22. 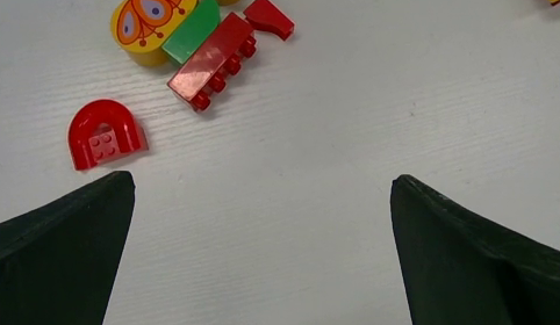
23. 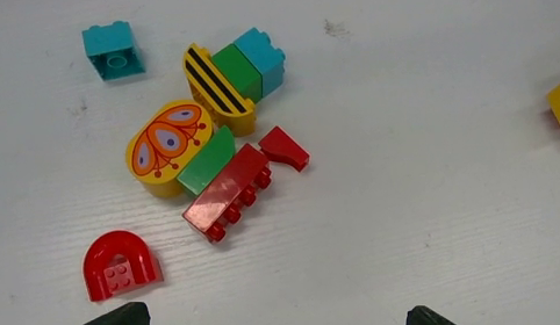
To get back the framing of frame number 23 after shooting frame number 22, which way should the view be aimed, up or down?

up

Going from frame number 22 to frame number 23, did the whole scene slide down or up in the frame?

down

